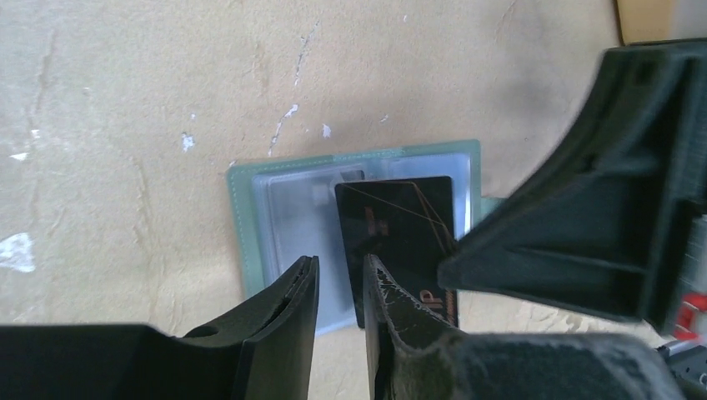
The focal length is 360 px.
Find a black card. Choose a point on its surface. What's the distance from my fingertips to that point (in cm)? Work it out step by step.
Where the fingertips would meet: at (340, 264), depth ≈ 14.8 cm
Black card: at (396, 212), depth ≈ 16.5 cm
Forward = object depth - fingertip depth = 16.5 - 14.8 = 1.7 cm
Right of the fingertips ≈ 2.5 cm
Down from the fingertips ≈ -2.1 cm
Straight-line distance = √(forward² + right² + down²) = √(1.7² + 2.5² + (-2.1)²) = 3.7 cm
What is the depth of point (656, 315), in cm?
13.1
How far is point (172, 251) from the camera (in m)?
0.18
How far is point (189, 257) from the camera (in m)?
0.18
